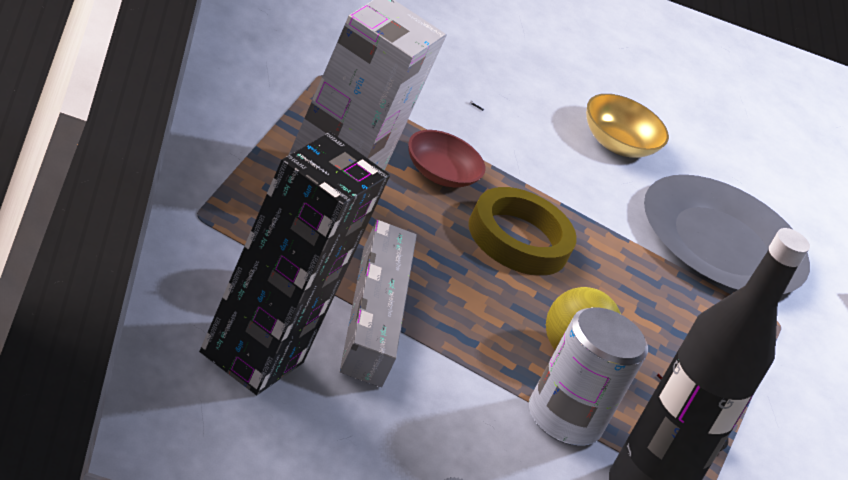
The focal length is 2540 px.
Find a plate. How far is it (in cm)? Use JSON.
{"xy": [716, 228], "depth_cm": 267.7}
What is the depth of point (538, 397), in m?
2.303
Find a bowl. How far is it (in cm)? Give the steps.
Pixel: (445, 158)
Edges: (409, 141), (481, 177)
Span in the image = sqrt((481 - 409)**2 + (177 - 141)**2) = 80 px
Actual span ~ 8.1 cm
Distance from the camera = focal length * actual span / span in the image = 2540 * 8.1 / 80 = 257.2 cm
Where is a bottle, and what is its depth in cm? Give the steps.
Pixel: (712, 375)
Edges: (682, 343), (757, 386)
Span in the image = sqrt((757 - 682)**2 + (386 - 343)**2) = 86 px
Actual span ~ 7.4 cm
Distance from the camera = focal length * actual span / span in the image = 2540 * 7.4 / 86 = 218.6 cm
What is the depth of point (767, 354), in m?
2.174
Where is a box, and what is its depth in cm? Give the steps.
Pixel: (378, 304)
Edges: (354, 298), (403, 308)
Span in the image = sqrt((403 - 354)**2 + (308 - 298)**2) = 50 px
Actual span ~ 4.5 cm
Distance from the camera = focal length * actual span / span in the image = 2540 * 4.5 / 50 = 228.6 cm
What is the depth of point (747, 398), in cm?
219.8
